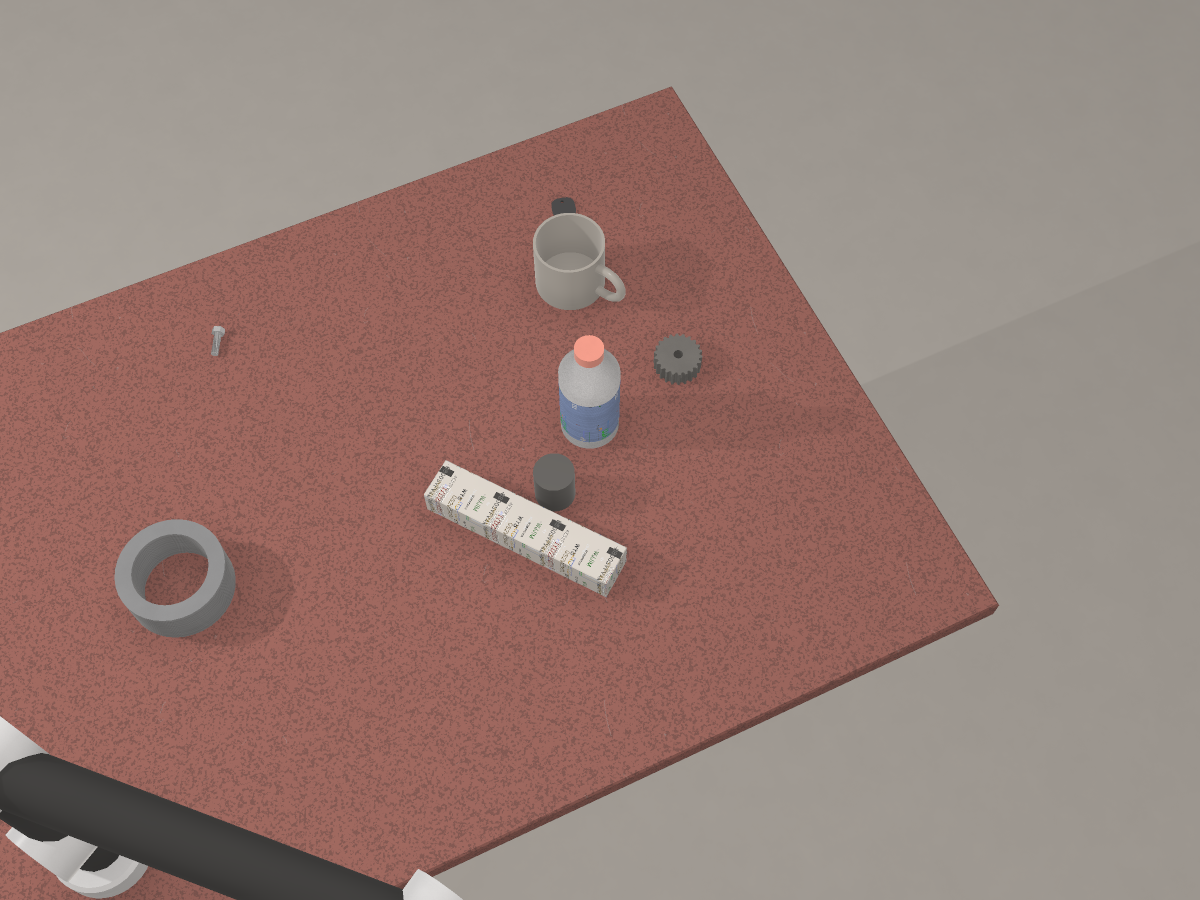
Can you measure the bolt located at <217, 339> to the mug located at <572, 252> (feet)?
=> 1.3
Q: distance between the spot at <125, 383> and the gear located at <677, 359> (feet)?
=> 2.0
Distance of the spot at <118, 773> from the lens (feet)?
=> 4.5
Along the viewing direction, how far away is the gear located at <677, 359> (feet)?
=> 5.1
